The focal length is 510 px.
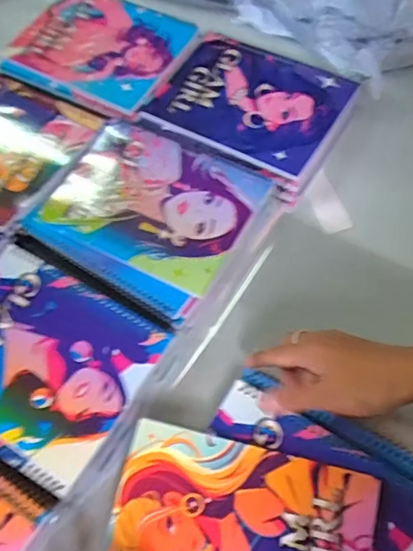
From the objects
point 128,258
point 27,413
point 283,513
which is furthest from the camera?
point 128,258

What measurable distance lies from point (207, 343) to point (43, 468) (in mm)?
173

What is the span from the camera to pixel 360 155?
57.3 cm

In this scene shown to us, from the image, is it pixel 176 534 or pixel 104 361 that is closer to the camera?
pixel 176 534

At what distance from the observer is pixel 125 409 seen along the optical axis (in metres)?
0.42

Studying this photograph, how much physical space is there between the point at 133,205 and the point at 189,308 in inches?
4.92

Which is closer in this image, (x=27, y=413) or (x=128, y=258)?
(x=27, y=413)

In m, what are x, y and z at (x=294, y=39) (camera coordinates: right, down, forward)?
(0.108, -0.288, 0.633)

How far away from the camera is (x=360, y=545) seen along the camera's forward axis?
0.36 m

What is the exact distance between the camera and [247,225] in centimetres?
49.6

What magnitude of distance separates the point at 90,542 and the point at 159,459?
0.291 ft

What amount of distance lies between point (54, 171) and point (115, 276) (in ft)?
0.48

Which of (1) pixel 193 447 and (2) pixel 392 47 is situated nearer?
(1) pixel 193 447

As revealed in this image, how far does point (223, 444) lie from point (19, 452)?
166 millimetres

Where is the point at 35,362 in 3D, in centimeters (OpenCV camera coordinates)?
(-15.0, 7.6, 44.6)

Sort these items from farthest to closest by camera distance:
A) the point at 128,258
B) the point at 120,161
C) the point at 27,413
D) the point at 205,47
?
the point at 205,47 > the point at 120,161 > the point at 128,258 > the point at 27,413

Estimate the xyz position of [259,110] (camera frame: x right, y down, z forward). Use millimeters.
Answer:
(58, -180, 564)

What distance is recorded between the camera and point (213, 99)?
0.58 meters

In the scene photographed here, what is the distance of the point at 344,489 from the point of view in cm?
38.0

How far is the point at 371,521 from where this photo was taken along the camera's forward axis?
1.211 ft

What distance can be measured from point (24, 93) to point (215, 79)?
0.22 m

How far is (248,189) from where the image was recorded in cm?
51.7

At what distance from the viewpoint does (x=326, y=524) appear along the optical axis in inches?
14.60
